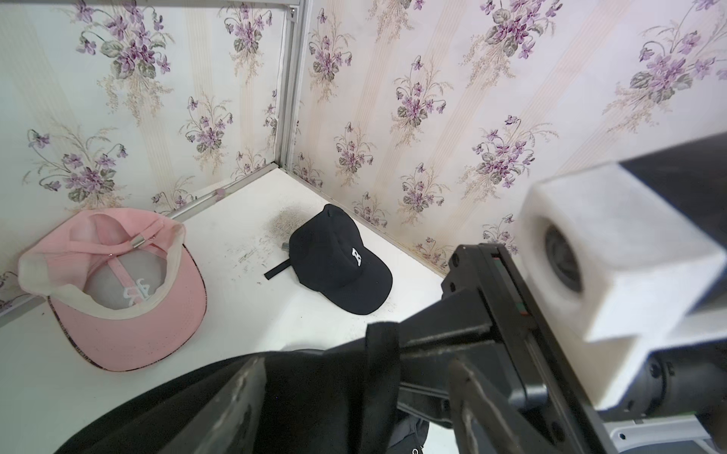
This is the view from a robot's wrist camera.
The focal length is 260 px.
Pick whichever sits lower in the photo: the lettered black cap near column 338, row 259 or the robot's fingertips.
the robot's fingertips
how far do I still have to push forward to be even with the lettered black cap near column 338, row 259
about 35.4 cm
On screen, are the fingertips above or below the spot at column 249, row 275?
below
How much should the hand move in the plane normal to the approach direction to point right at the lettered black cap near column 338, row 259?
left 4.0 cm; down 19.6 cm
